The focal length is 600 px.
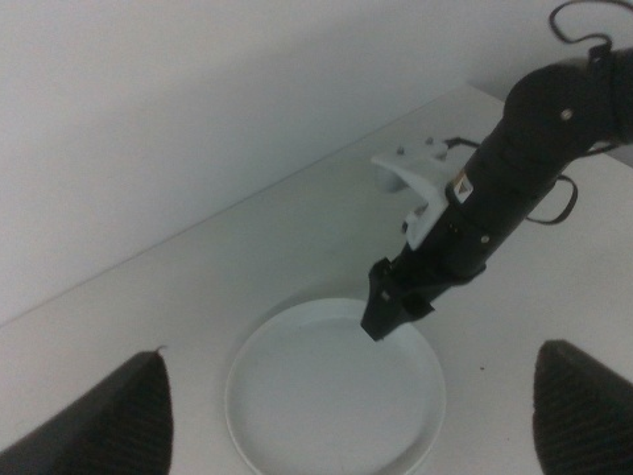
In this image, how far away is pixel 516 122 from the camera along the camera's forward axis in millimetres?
370

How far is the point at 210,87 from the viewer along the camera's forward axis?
0.64m

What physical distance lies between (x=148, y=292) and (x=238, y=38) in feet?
0.94

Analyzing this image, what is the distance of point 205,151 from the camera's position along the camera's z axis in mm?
676

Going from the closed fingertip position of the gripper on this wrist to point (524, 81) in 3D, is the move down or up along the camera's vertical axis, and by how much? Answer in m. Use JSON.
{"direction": "up", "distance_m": 0.128}

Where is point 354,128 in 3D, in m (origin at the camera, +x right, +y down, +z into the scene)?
(0.052, -0.151, 0.825)

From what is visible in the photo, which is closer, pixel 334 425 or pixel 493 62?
pixel 334 425

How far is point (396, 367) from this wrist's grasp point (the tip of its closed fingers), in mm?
461

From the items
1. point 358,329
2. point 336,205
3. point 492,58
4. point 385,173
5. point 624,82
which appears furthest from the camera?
point 492,58

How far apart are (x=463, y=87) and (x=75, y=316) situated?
65.2 centimetres

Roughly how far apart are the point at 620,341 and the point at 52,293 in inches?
22.67

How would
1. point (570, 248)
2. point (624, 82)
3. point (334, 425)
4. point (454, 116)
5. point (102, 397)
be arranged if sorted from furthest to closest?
point (454, 116)
point (570, 248)
point (334, 425)
point (624, 82)
point (102, 397)

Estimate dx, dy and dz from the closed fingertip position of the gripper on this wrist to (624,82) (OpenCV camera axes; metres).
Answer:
(0.164, -0.117, 0.210)

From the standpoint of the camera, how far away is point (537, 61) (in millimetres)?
947

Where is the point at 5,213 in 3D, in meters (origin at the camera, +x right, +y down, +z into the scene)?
(-0.285, -0.022, 0.559)

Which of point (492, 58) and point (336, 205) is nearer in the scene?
point (336, 205)

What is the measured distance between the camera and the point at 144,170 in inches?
25.03

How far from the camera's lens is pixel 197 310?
62.9 cm

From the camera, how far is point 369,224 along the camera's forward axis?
718 millimetres

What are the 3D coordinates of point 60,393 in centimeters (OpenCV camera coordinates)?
(-23.7, 14.5, 56.2)

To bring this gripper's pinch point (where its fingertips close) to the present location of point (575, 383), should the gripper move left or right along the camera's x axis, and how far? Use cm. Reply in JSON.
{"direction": "right", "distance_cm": 3.6}

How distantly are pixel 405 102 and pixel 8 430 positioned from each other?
0.64m

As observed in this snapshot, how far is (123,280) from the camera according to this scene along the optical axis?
2.179ft

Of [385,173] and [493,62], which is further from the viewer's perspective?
[493,62]

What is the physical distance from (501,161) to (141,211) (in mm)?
417

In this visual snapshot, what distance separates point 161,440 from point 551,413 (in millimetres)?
73

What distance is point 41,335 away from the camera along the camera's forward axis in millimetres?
613
